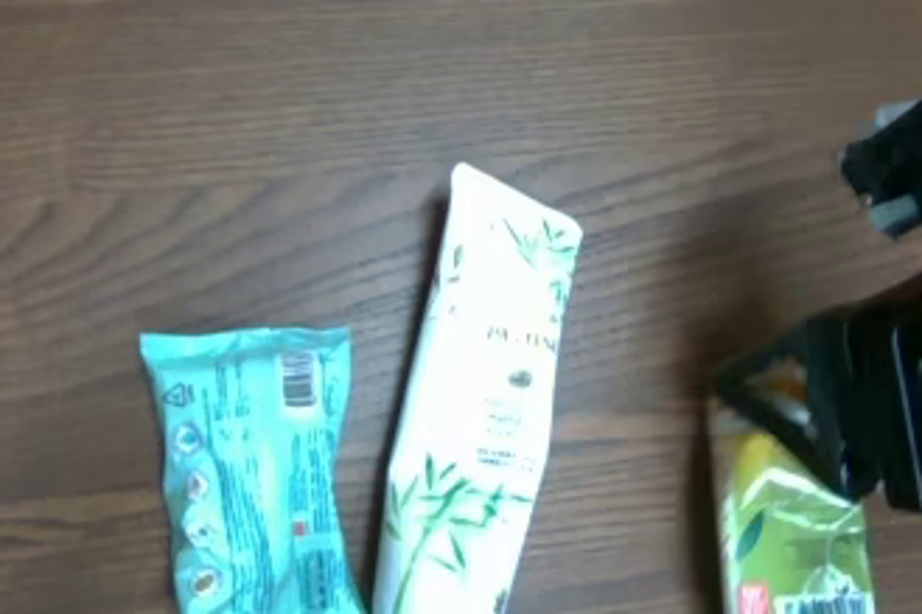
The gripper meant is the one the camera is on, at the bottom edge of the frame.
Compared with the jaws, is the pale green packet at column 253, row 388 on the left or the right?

left

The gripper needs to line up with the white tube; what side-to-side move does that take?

right 0.3 inches

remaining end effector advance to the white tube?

about 8.9 inches

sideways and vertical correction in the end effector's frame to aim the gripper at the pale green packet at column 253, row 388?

left 3.1 inches; down 5.2 inches

